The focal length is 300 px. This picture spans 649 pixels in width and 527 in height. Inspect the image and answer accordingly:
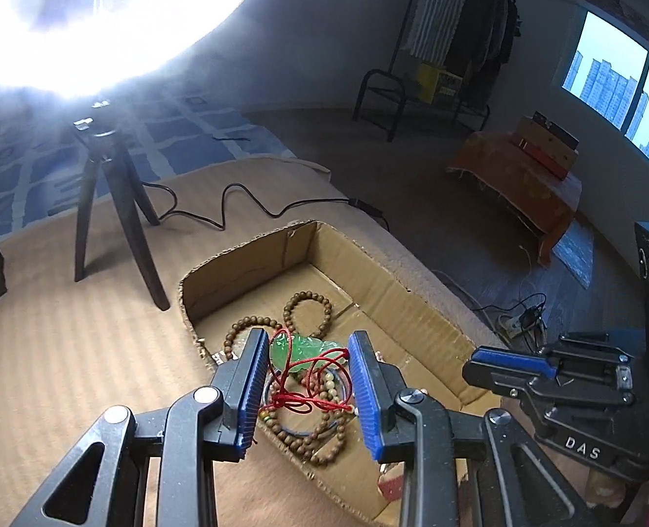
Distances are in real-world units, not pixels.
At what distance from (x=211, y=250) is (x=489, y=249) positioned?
1.107 m

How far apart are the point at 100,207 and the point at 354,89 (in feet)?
6.313

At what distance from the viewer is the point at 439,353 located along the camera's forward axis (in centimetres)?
26.9

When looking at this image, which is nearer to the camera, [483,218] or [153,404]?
[153,404]

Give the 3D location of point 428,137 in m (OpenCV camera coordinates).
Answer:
(0.730, -0.866, 1.885)

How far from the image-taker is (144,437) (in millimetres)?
60

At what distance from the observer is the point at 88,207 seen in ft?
0.720

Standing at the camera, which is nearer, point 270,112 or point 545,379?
point 545,379

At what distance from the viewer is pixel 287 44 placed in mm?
1320

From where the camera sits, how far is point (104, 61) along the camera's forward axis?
0.134 meters

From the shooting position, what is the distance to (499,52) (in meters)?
1.489

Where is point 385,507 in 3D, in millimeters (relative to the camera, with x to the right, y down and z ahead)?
(53, 196, 181)

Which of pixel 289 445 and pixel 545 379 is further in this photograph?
pixel 289 445

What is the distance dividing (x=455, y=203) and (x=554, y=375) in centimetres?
128.6

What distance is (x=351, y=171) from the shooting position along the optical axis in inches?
49.24

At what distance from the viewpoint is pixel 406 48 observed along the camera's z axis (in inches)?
53.69

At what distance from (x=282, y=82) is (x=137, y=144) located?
128.6 centimetres
